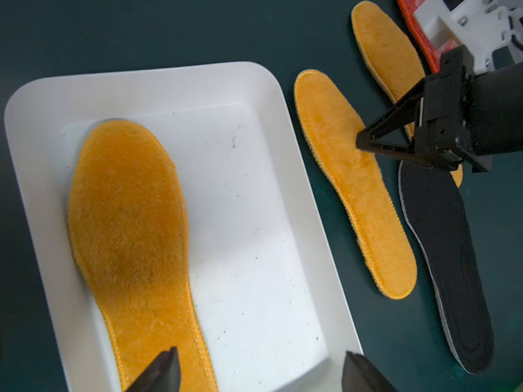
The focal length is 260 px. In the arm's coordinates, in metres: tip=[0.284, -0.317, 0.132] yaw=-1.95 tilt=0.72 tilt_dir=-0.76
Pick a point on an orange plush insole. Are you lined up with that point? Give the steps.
Orange plush insole: at (127, 214)
Spot straight below the gripper: (217, 320)
Gap right in the image ≈ -0.069 m
Gap up in the image ≈ 0.073 m
Image right, in the arm's axes = (cos(yaw), sin(yaw)) = (cos(-1.95), sin(-1.95)) = (-0.370, -0.929)
Image up, in the arm's axes = (-sin(yaw), cos(yaw)) = (0.929, -0.370)
Move = gap right × image right + gap up × image up = -0.069 × (-0.370, -0.929) + 0.073 × (0.929, -0.370) = (0.093, 0.037) m
Target = tip + move = (0.284, -0.317) + (0.093, 0.037) = (0.377, -0.280) m
Length of the move = √(0.093² + 0.037²) = 0.100 m
Lined up (within 0.02 m)? 0.100 ≥ 0.02, so no
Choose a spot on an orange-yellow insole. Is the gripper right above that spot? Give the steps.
Orange-yellow insole: at (331, 122)
Spot straight below the gripper: (217, 320)
Gap right in the image ≈ 0.108 m
Gap up in the image ≈ 0.175 m
Image right, in the arm's axes = (cos(yaw), sin(yaw)) = (cos(-1.95), sin(-1.95)) = (-0.370, -0.929)
Image up, in the arm's axes = (-sin(yaw), cos(yaw)) = (0.929, -0.370)
Move = gap right × image right + gap up × image up = 0.108 × (-0.370, -0.929) + 0.175 × (0.929, -0.370) = (0.123, -0.165) m
Target = tip + move = (0.284, -0.317) + (0.123, -0.165) = (0.407, -0.482) m
Length of the move = √(0.123² + (-0.165)²) = 0.206 m
Lined up (within 0.02 m)? 0.206 ≥ 0.02, so no
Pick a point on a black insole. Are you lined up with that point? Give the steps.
Black insole: at (433, 209)
Spot straight below the gripper: (217, 320)
Gap right in the image ≈ 0.237 m
Gap up in the image ≈ 0.101 m
Image right, in the arm's axes = (cos(yaw), sin(yaw)) = (cos(-1.95), sin(-1.95)) = (-0.370, -0.929)
Image up, in the arm's axes = (-sin(yaw), cos(yaw)) = (0.929, -0.370)
Move = gap right × image right + gap up × image up = 0.237 × (-0.370, -0.929) + 0.101 × (0.929, -0.370) = (0.006, -0.258) m
Target = tip + move = (0.284, -0.317) + (0.006, -0.258) = (0.290, -0.575) m
Length of the move = √(0.006² + (-0.258)²) = 0.258 m
Lined up (within 0.02 m)? 0.258 ≥ 0.02, so no
